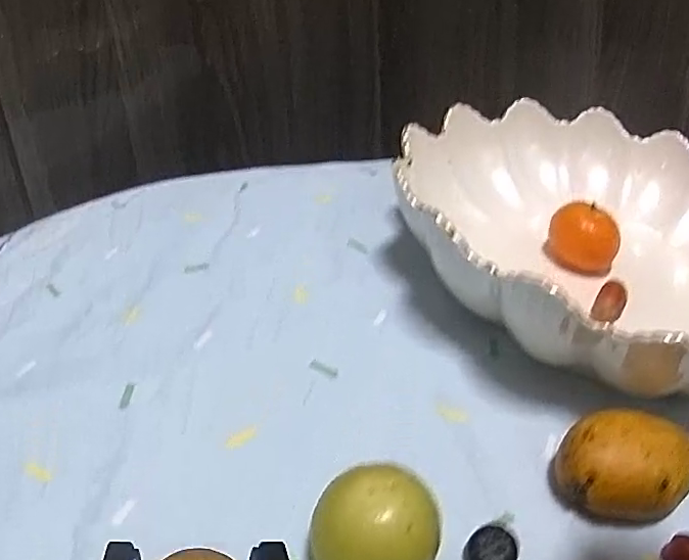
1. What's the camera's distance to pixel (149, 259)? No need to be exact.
I'd estimate 39 centimeters.
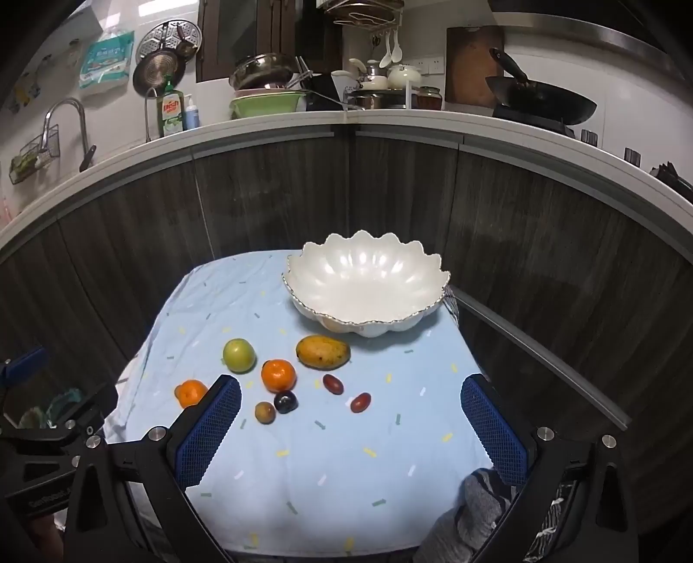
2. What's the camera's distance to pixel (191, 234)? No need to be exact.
I'd estimate 59 centimeters.
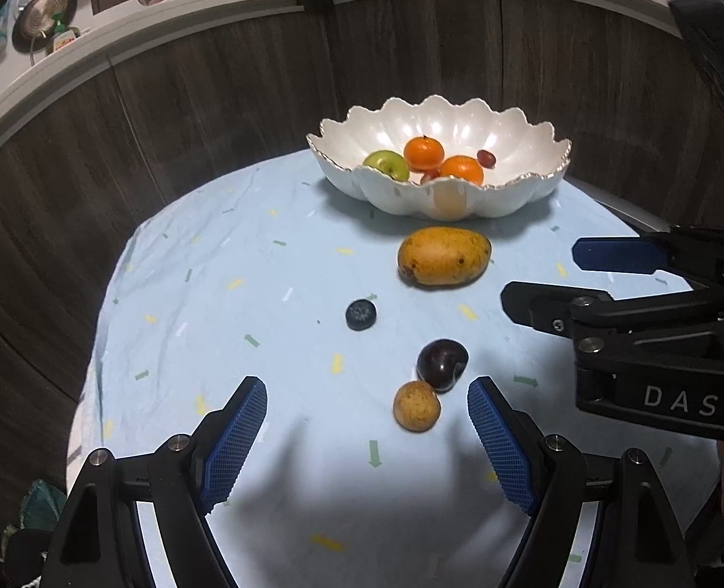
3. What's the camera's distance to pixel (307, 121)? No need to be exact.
I'd estimate 60 centimeters.
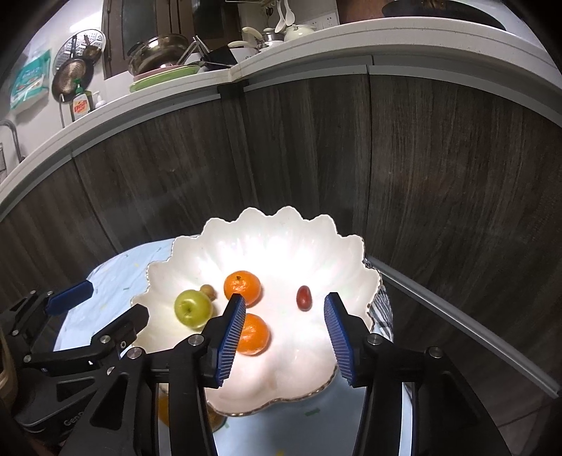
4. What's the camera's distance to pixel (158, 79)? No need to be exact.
I'd estimate 50 centimeters.
